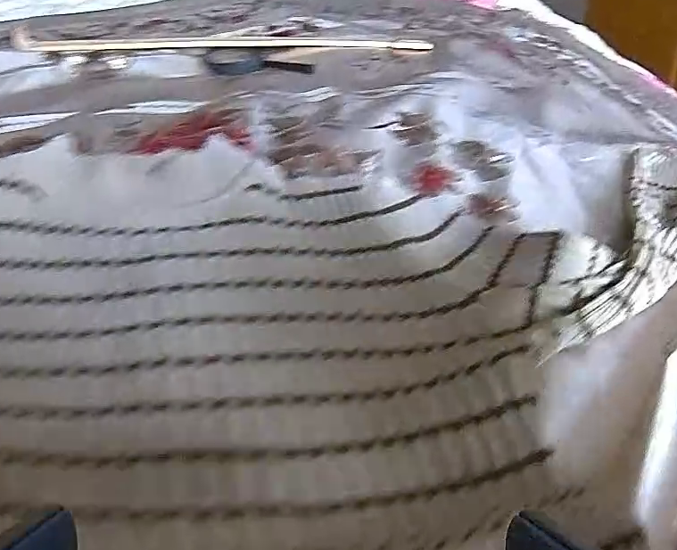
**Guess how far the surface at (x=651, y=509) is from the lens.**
0.251 meters

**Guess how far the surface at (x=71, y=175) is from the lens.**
0.387 meters

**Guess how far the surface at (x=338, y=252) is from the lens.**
0.389 meters

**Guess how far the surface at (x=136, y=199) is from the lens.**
0.390 meters

